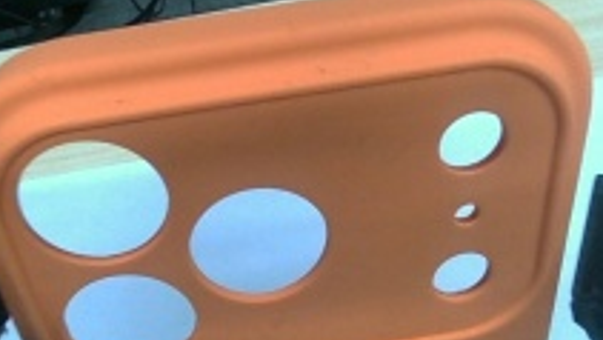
[request] Could you estimate how much farther the orange phone case at <278, 247> is from the camera than the surface at <481, 44>? Give it in m. Roughly is fine. Answer in a sentence.
[reply] The extra depth of the orange phone case at <278, 247> over the surface at <481, 44> is 0.15 m.
[request] What's the camera depth reading for the surface at <401, 121>? Give it in m. Roughly is fine. Answer in a sentence.
[reply] The surface at <401, 121> lies at roughly 0.07 m from the camera.
[request] Using depth, how far is the orange phone case at <278, 247> from the surface at <481, 44>? Give it in m. Roughly is fine. Answer in a sentence.
[reply] Between the orange phone case at <278, 247> and the surface at <481, 44>, the distance is 0.16 m.
[request] What's the additional depth of the surface at <84, 235> compared with the surface at <352, 275>? Give it in m. Roughly is fine. Answer in a sentence.
[reply] Depth-wise, the surface at <84, 235> exceeds the surface at <352, 275> by 0.14 m.
[request] farther from camera: the surface at <295, 32> or the surface at <27, 15>? Answer in a sentence.
[reply] Between the surface at <295, 32> and the surface at <27, 15>, the more distant from the lens is the surface at <27, 15>.
[request] What distance is the surface at <64, 107> from the camera at? Give it in m. Roughly is fine. Tell me briefly.
[reply] The surface at <64, 107> sits 0.06 m from the camera.
[request] Tell me how far it is between the surface at <352, 275> and the surface at <27, 15>. Give it in m. Roughly is fine. Reply in plain English.
[reply] Straight-line distance, the surface at <352, 275> to the surface at <27, 15>: 1.25 m.
